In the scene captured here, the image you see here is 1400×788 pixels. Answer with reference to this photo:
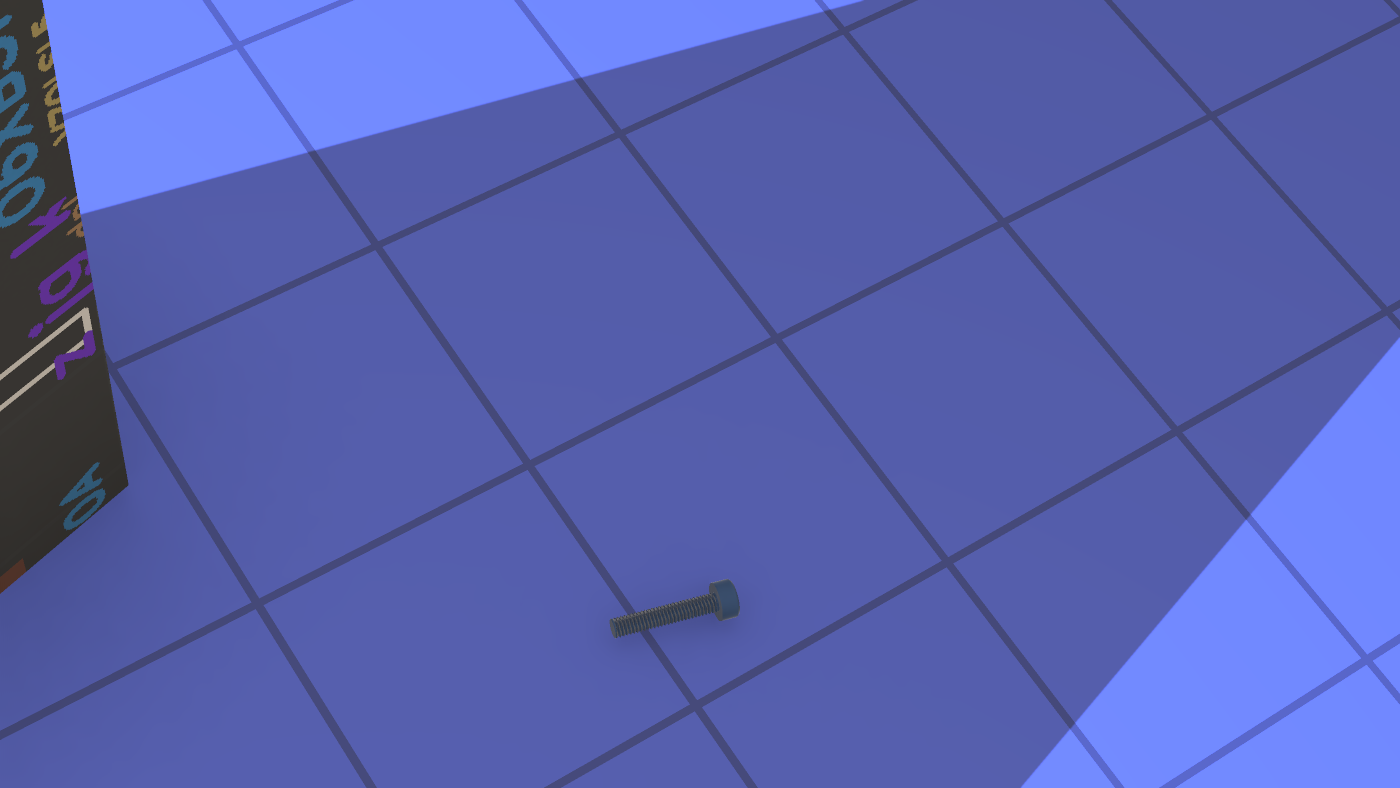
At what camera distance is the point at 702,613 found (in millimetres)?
349

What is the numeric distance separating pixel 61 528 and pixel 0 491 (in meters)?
0.02

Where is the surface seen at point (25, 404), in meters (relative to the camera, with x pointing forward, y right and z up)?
(0.312, -0.087, -0.001)

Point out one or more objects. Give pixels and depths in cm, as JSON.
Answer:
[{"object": "bolt", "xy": [677, 611], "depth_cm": 34.7}]

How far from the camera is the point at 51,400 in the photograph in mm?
317

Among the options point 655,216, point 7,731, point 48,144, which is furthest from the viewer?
point 655,216

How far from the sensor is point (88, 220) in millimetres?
375

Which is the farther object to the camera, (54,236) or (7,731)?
(7,731)

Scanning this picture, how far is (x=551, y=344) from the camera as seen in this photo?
0.37 metres

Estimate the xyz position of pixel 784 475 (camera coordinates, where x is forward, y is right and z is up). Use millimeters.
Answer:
(366, 13, -12)

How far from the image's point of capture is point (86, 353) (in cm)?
31.7

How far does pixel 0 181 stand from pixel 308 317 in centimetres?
9.8

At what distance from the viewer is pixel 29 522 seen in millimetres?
334

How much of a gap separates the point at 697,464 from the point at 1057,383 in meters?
0.06

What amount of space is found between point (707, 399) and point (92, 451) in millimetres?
92

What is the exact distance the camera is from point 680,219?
1.272 ft

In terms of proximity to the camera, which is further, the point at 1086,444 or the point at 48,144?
the point at 1086,444

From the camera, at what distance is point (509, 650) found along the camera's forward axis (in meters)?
0.35
